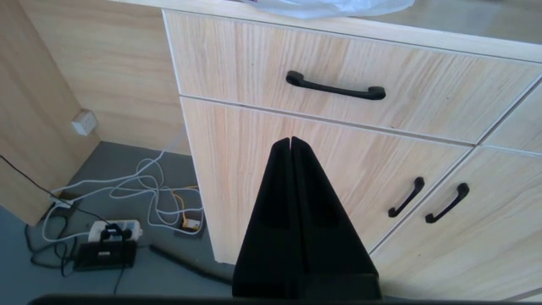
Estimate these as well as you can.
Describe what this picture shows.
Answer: A black gripper points toward a light wood cabinet with black handles, with tangled cables and adapters lying on the grey floor to the left.
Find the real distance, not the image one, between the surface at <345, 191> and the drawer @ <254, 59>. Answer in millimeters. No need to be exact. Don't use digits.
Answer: Two hundred ninety-six millimetres.
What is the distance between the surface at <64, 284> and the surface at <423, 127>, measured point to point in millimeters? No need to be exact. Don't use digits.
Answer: One thousand one hundred eighty-nine millimetres.
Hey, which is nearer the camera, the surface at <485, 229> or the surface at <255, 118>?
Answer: The surface at <255, 118>.
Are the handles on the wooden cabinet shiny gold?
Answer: No, the cabinet's handles are black.
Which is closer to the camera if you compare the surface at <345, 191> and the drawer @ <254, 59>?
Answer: The drawer @ <254, 59>.
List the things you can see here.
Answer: Cabinet, drawer, black handles, cables, power adapters, wall socket box, clear plastic, floor, gripper
